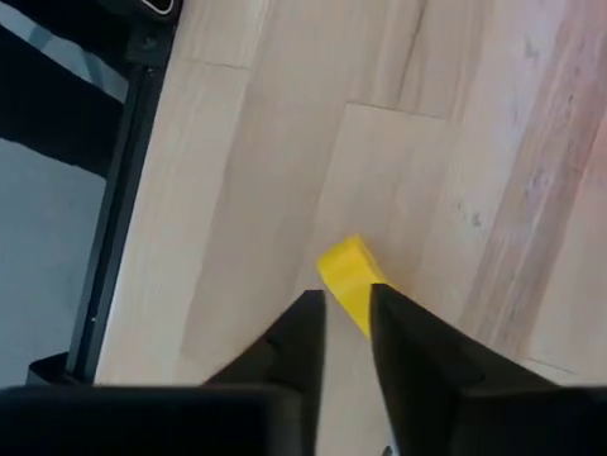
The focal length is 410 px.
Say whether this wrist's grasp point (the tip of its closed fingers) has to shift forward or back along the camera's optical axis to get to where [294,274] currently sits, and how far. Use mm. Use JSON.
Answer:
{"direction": "forward", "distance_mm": 71}

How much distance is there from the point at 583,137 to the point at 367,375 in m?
0.123

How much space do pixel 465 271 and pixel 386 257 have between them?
3.1 centimetres

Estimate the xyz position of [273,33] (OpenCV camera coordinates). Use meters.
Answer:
(-0.013, -0.086, 0.183)

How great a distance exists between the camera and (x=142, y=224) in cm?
20.2

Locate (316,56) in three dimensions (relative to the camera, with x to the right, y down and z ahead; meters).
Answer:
(0.006, -0.074, 0.177)

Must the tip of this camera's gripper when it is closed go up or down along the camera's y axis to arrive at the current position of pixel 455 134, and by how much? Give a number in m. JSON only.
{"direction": "up", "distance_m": 0.056}

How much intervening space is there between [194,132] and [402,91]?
0.096 metres

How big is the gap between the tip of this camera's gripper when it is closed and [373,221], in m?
0.067

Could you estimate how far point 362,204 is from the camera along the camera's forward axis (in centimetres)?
17.1

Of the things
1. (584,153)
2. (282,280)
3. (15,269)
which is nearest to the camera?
(584,153)

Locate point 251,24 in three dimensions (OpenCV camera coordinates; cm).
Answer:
(-2.4, -9.2, 18.6)

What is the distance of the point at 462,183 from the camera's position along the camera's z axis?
160mm

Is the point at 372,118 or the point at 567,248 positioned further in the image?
the point at 372,118

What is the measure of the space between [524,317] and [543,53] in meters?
0.099

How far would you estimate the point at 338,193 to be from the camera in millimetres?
174

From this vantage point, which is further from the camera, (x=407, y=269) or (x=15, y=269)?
(x=15, y=269)

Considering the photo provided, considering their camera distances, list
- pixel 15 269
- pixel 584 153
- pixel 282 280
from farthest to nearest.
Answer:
pixel 15 269 > pixel 282 280 > pixel 584 153

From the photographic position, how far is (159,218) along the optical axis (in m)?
0.199

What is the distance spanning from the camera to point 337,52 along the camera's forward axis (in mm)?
175

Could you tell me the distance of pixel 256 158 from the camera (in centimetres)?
18.5

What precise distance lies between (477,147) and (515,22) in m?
0.049

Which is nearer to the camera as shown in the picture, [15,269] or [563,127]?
[563,127]

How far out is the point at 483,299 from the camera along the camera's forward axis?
0.157 m

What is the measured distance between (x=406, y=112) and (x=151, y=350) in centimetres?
16.2

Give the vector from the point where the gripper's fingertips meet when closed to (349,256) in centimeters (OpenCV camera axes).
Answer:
(0.6, -0.9, 4.7)

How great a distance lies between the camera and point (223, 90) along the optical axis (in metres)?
0.190
